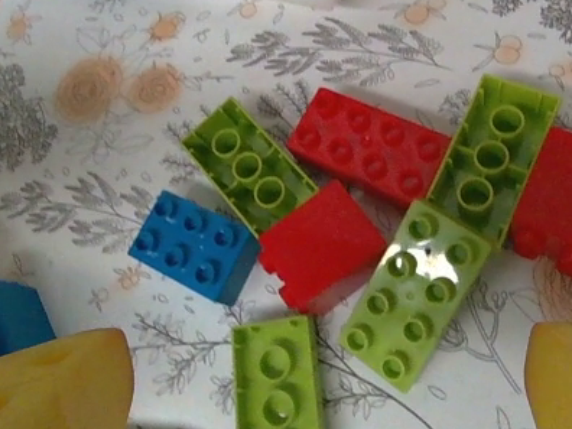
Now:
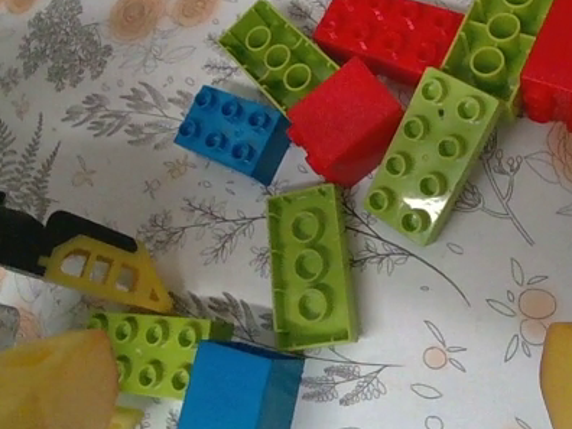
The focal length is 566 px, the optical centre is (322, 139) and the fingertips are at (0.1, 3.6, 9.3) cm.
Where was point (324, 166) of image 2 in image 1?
[299, 299]
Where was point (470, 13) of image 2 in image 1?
[457, 137]
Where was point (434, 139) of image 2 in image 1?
[421, 280]
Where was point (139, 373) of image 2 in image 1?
out of view
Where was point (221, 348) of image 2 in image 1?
out of view
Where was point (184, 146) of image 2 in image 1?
[140, 260]
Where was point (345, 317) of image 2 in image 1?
out of view
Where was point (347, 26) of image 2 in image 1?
[324, 138]
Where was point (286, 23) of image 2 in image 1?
[258, 129]
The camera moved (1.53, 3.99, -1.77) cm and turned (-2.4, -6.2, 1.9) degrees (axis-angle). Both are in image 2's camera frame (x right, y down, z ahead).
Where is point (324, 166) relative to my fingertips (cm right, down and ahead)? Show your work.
Match in image 1: (299, 299)
Lens distortion: small
Corrected for the turn = (299, 299) rotated by (2.4, 6.2, -1.9) degrees = (365, 274)
Disparity in y = 274 - 166 = 108 px
Pixels from centre = 274 - 139 = 135 px
Depth = (focal length × move down - pixels from centre × move ahead) / disparity = (566 × 3.99 - 135 × (-1.77)) / 108 = (2258.34 - (-238.95)) / 108 = 2497.29 / 108 = 23.1 cm
Right of the camera = (x - centre x) × depth / focal length = (324 - 322) × 23.1 / 566 = 0.1 cm
Down from the camera = (y - centre y) × depth / focal length = (166 - 139) × 23.1 / 566 = 1.1 cm
Offset = (right, down, depth) - fingertips = (0.1, 1.1, 23.1) - (0.1, 3.6, 9.3) = (0.0, -2.5, 13.8) cm
Between the fingers? no
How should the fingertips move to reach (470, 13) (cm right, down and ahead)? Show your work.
Match in image 1: (457, 137)
Lens distortion: small
Corrected for the turn = (457, 137) rotated by (2.4, 6.2, -1.9) degrees = (523, 107)
Disparity in y = 107 - 13 = 94 px
Pixels from centre = 107 - 139 = -32 px
Depth = (focal length × move down - pixels from centre × move ahead) / disparity = (566 × 3.99 - (-32) × (-1.77)) / 94 = (2258.34 - 56.64) / 94 = 2201.7 / 94 = 23.4 cm
Right of the camera = (x - centre x) × depth / focal length = (470 - 322) × 23.4 / 566 = 6.1 cm
Down from the camera = (y - centre y) × depth / focal length = (13 - 139) × 23.4 / 566 = -5.2 cm
Offset = (right, down, depth) - fingertips = (6.1, -5.2, 23.4) - (0.1, 3.6, 9.3) = (6.0, -8.8, 14.1) cm
Between the fingers? no
